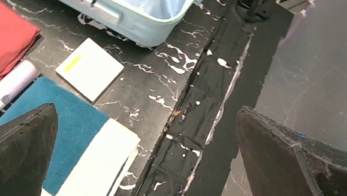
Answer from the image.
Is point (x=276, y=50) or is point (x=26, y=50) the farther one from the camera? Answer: point (x=276, y=50)
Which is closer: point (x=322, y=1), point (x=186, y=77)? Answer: point (x=186, y=77)
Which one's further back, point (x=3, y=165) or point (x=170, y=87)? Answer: point (x=170, y=87)
